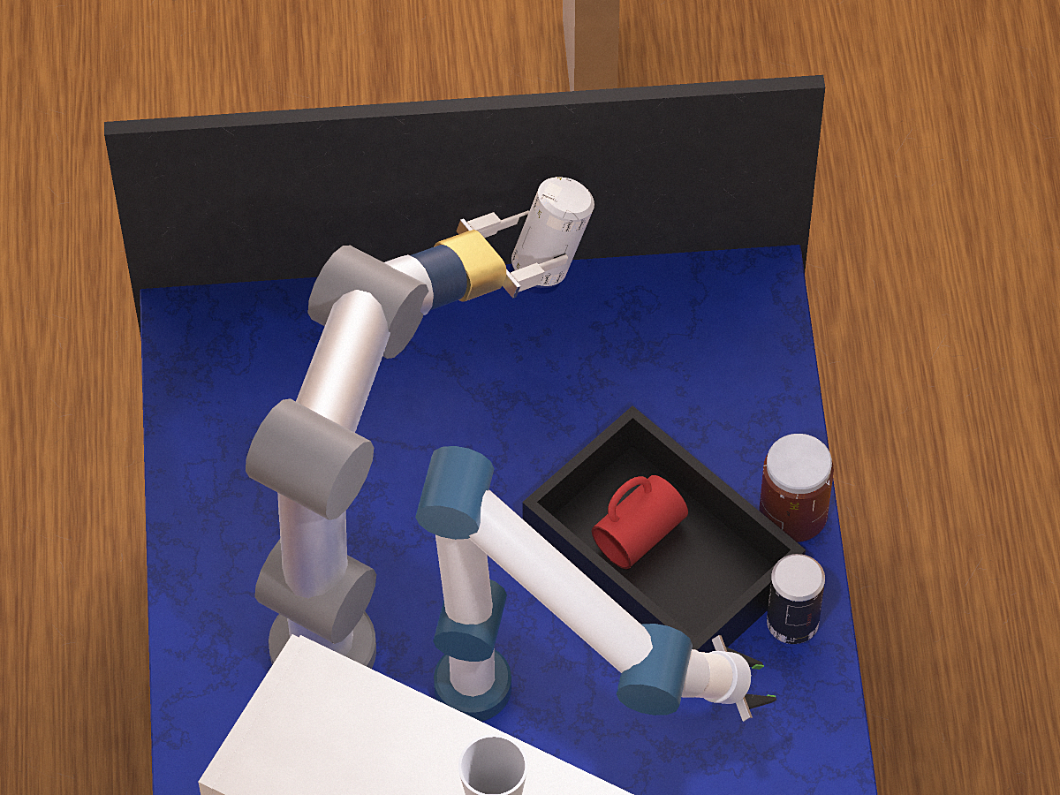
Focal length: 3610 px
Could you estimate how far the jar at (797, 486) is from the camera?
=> About 4.48m from the camera.
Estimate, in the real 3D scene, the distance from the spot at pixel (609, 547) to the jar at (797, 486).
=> Looks like 0.26m.
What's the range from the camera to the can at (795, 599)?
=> Roughly 4.42m from the viewpoint.
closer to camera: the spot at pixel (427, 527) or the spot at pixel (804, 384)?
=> The spot at pixel (427, 527), I think.
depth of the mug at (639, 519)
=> I'd say 4.53m.
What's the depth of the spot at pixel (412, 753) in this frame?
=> That's 3.86m.
